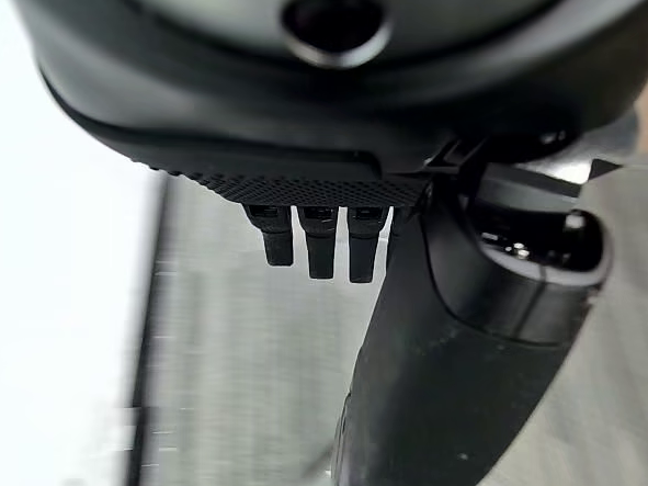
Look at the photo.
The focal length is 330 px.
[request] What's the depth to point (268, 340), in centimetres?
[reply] About 56.6 centimetres
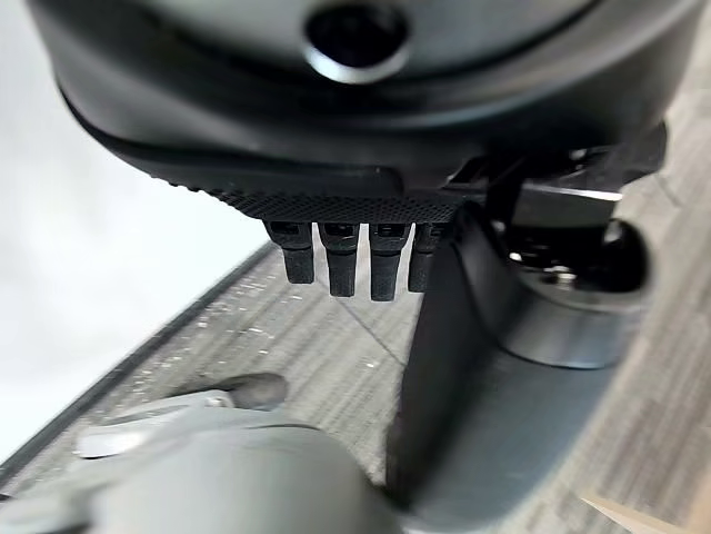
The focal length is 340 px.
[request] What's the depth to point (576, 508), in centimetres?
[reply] About 70.8 centimetres
